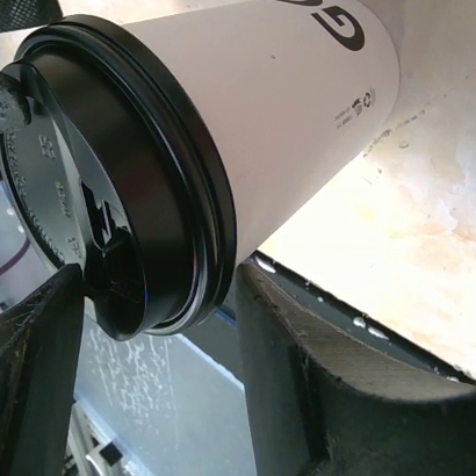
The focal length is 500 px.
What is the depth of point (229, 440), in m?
0.41
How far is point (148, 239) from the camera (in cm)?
10.9
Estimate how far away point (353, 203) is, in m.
0.22
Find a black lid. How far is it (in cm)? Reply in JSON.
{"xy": [114, 173], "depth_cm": 10.6}
